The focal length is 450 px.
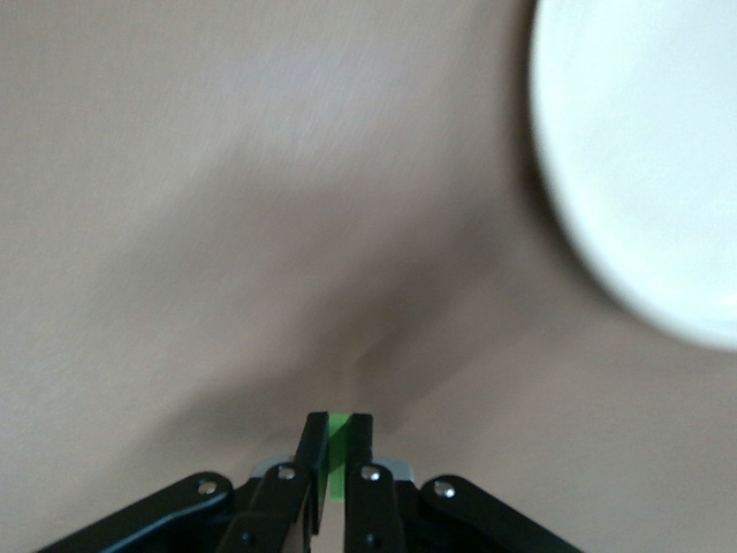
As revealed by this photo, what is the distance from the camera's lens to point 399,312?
17.5 cm

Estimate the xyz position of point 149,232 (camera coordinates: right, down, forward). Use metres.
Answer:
(-0.080, -0.017, 0.159)

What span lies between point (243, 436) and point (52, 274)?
0.09 m

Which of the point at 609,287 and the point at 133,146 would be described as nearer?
the point at 133,146

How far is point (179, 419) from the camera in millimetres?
174

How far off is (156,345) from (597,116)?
18.5 cm

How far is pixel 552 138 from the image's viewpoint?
0.491 ft

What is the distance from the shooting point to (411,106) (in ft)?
0.52

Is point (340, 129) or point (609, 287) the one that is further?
point (609, 287)

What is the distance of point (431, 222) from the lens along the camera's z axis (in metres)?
0.17

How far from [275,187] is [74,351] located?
0.319ft

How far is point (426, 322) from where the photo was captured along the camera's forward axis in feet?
0.58

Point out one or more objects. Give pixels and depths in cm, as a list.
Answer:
- thin green bar letter [337, 444]: 15.3 cm

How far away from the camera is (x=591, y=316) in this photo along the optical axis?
0.18m

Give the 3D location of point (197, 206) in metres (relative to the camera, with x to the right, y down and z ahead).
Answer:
(-0.062, -0.026, 0.159)

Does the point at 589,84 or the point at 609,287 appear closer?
the point at 589,84

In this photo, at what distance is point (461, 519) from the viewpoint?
0.323 ft

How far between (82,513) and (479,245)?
0.19 meters
